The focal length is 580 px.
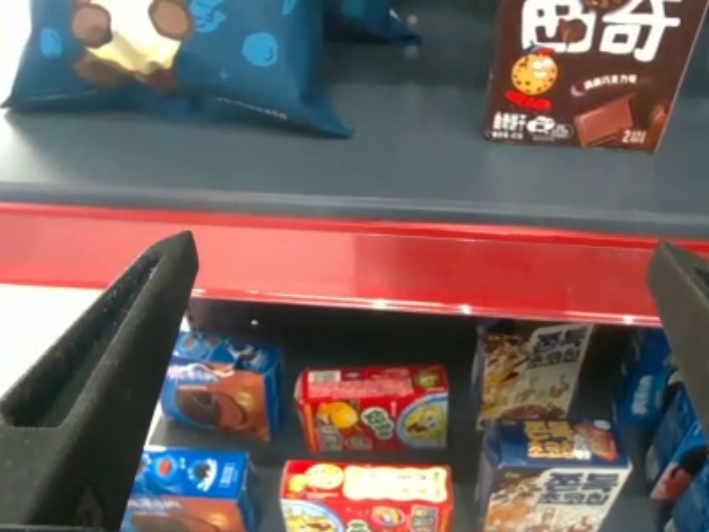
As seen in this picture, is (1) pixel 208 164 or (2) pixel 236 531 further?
(2) pixel 236 531

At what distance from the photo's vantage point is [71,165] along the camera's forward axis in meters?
0.295

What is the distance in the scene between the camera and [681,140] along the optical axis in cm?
30.9

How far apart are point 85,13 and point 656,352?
1.776 feet

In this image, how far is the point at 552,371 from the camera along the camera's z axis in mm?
562

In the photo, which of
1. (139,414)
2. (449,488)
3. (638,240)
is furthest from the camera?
(449,488)

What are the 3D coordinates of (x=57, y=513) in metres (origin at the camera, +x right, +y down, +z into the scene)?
(-0.037, 0.031, 0.072)

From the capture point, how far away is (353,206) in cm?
26.4

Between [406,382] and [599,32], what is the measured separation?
37.4cm

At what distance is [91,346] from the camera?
0.093m

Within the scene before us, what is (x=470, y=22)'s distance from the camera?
44.6 centimetres

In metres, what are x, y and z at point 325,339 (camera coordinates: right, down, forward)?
(-0.031, 0.081, 0.638)

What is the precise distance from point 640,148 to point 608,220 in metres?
0.067

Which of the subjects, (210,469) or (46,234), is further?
(210,469)

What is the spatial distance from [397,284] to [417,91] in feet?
0.479

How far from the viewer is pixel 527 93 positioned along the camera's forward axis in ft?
0.938

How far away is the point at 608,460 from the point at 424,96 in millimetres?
301

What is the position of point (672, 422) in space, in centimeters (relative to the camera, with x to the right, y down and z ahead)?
(30.6, 15.1, 54.2)

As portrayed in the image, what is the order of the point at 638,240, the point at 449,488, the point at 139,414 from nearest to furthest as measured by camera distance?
the point at 139,414
the point at 638,240
the point at 449,488

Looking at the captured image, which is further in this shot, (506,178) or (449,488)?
(449,488)

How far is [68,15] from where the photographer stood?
28.5 centimetres

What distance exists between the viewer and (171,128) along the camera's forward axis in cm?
32.2

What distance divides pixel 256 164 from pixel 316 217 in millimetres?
49
